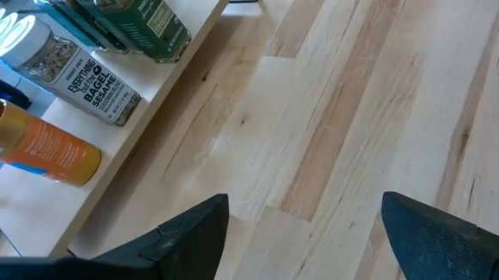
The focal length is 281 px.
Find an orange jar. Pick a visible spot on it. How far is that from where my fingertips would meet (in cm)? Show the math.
Where the fingertips would meet: pixel (302, 206), depth ~ 11.0 cm
Orange jar: pixel (46, 150), depth ~ 24.4 cm
Forward = object depth - fingertip depth = 24.4 - 11.0 = 13.4 cm
Right of the fingertips ~ -21.3 cm
Down from the fingertips ~ -2.6 cm
Distance = sqrt(forward**2 + right**2 + down**2) = sqrt(13.4**2 + (-21.3)**2 + (-2.6)**2) = 25.3 cm
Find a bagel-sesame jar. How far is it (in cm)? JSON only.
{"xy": [81, 76], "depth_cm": 25.5}
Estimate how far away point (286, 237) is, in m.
0.225
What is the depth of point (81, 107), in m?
0.270
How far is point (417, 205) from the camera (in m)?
0.092
